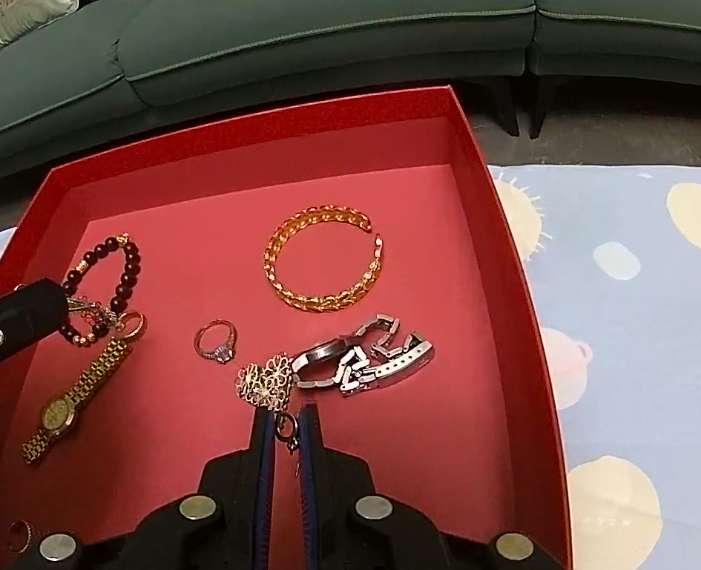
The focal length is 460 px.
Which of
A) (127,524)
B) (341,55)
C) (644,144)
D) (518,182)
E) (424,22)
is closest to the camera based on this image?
(127,524)

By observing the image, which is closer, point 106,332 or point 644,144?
point 106,332

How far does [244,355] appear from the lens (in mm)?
191

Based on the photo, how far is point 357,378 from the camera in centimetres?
16.7

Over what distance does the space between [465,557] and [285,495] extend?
0.329ft

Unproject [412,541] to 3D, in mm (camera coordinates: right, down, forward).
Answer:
(11, 40, 64)

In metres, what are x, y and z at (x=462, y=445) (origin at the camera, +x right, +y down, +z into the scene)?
(0.041, 0.057, 0.154)

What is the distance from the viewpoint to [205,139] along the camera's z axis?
22.7 cm

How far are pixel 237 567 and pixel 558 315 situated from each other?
162 mm

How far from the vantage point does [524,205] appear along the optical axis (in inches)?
8.58

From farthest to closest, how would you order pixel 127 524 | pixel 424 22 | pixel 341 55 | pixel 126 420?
1. pixel 341 55
2. pixel 424 22
3. pixel 126 420
4. pixel 127 524

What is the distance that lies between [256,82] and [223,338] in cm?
62.8

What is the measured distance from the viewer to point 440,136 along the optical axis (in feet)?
0.751

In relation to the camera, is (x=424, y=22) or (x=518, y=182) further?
(x=424, y=22)

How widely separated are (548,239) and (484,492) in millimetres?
121

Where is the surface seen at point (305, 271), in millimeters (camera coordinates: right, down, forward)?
(-21, -6, 213)

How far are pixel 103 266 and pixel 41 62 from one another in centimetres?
78.4

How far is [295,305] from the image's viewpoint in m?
0.199

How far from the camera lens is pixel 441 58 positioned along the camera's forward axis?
68.2cm

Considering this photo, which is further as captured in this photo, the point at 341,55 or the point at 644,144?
the point at 644,144

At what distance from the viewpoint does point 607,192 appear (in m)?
0.216

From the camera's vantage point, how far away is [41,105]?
0.685 m

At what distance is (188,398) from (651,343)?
20.0cm
